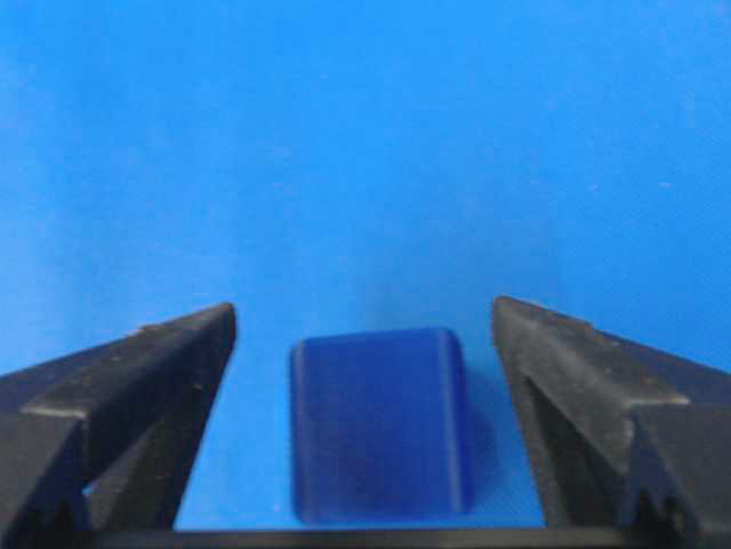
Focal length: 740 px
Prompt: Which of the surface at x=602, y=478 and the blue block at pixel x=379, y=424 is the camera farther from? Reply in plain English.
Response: The blue block at pixel x=379, y=424 is more distant.

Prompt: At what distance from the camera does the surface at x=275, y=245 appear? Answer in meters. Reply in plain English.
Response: It's 0.221 metres away.

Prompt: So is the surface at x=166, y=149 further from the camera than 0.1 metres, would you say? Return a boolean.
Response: true

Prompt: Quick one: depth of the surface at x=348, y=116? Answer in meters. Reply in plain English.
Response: Around 0.232 metres.

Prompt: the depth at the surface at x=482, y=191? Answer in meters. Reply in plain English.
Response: Close to 0.217 metres.

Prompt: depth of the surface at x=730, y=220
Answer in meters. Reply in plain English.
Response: Around 0.203 metres.

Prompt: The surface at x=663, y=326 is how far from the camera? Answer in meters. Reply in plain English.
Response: Maybe 0.197 metres.

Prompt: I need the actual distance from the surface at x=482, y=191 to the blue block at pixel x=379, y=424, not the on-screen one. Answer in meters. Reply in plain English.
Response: It's about 0.093 metres.

